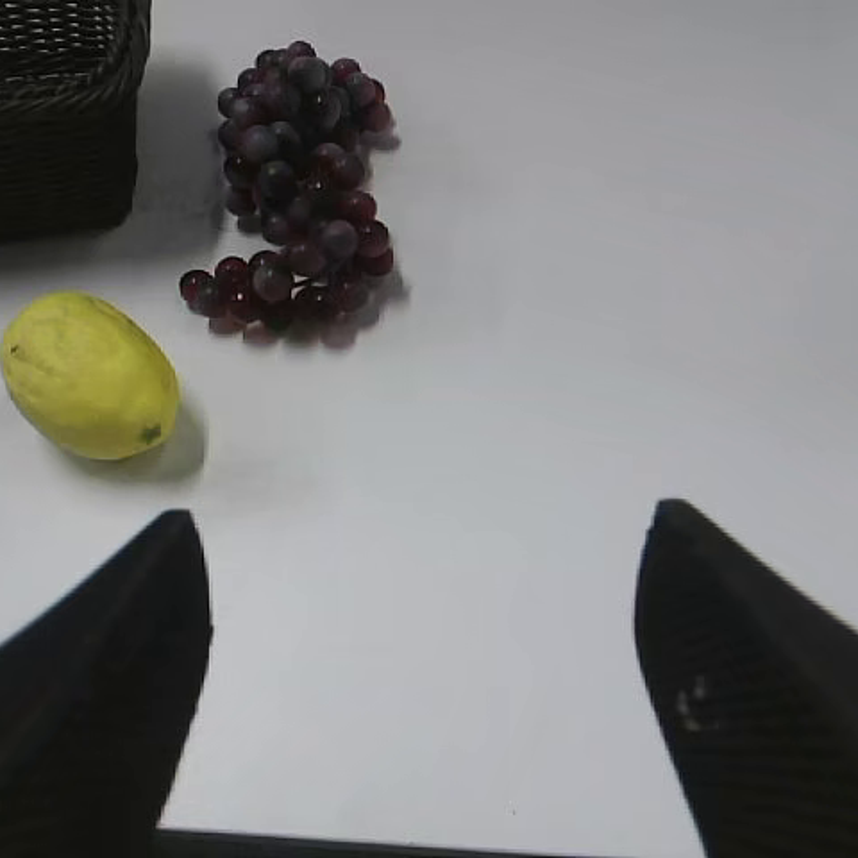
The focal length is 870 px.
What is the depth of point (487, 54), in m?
0.596
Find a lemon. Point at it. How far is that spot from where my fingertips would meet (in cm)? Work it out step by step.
Where the fingertips would meet: at (428, 580), depth: about 12.1 cm
Lemon: at (86, 376), depth: about 36.3 cm
Forward = object depth - fingertip depth = 36.3 - 12.1 = 24.2 cm
Right of the fingertips: about -14.3 cm
Down from the fingertips: about -3.4 cm
Total distance = sqrt(forward^2 + right^2 + down^2) = sqrt(24.2^2 + (-14.3)^2 + (-3.4)^2) = 28.3 cm
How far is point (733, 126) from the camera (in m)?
0.554
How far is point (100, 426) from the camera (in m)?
0.366
